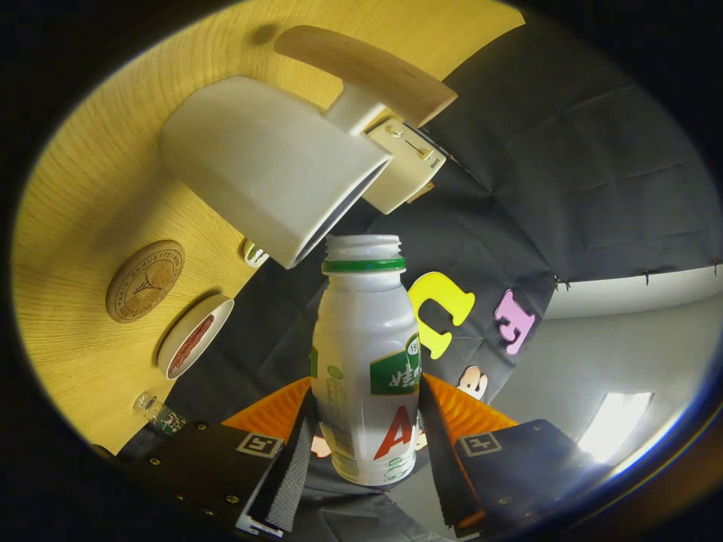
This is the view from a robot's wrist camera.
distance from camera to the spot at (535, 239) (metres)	1.17
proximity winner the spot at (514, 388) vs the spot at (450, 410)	spot at (450, 410)
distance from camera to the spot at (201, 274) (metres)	0.25
